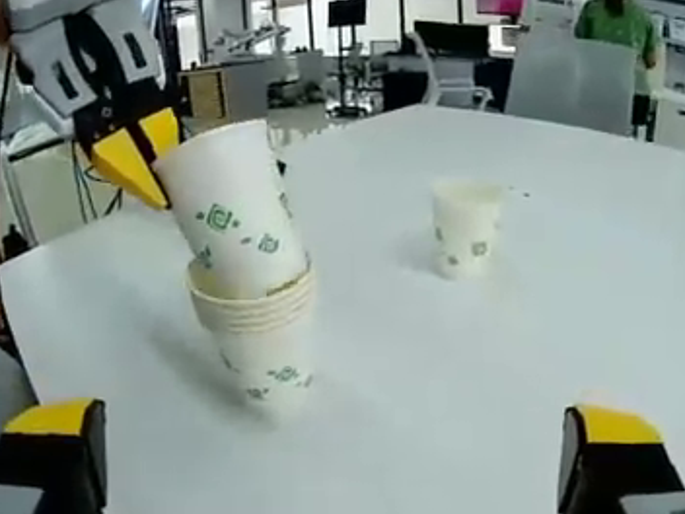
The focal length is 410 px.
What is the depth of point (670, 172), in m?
0.631
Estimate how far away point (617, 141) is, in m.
0.844
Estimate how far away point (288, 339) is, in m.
0.214
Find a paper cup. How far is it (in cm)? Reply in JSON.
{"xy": [222, 180], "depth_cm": 18.9}
